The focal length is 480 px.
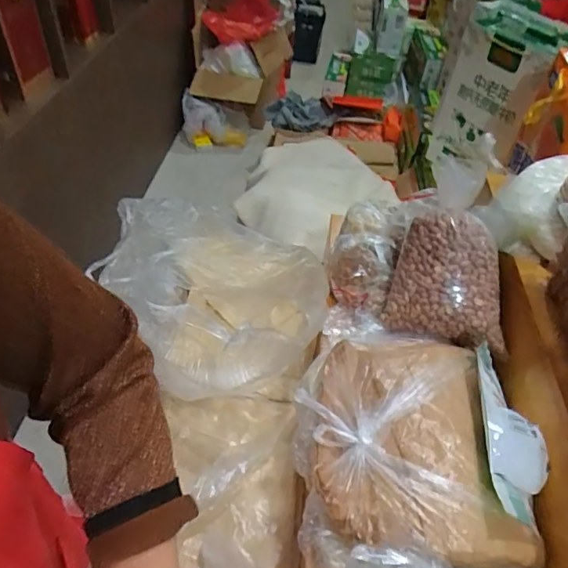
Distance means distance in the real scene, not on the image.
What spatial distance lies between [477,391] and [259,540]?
0.37m

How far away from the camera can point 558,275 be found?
674mm

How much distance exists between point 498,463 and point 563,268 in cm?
30.1

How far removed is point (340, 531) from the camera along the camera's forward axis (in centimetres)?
54.4

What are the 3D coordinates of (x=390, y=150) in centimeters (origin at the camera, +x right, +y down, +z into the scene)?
(44.0, -54.9, 195.5)

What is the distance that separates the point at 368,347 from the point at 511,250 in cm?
29.0

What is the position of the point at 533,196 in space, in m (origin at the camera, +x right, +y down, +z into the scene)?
(0.421, -0.148, 0.793)

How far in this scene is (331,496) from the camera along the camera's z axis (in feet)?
1.78

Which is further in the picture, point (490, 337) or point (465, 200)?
point (465, 200)

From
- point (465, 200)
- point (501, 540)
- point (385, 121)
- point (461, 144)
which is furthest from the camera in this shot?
point (385, 121)

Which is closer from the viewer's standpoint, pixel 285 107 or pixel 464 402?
pixel 464 402

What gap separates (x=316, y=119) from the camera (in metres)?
2.07

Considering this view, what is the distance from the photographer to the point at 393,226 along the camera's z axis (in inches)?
36.99

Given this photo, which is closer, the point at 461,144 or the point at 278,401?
the point at 278,401

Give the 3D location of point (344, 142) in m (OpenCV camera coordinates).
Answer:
(0.263, -0.614, 2.069)

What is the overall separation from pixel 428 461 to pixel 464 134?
1.16 metres

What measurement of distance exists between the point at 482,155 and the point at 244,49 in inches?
77.32

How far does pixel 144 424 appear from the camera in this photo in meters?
0.37

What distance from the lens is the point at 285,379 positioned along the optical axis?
88.1cm

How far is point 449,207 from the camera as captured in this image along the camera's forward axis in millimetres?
801

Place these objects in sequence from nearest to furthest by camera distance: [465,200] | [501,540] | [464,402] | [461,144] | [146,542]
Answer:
[146,542] < [501,540] < [464,402] < [465,200] < [461,144]

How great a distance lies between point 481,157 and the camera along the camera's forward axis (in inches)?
39.85

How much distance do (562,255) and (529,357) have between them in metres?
0.16
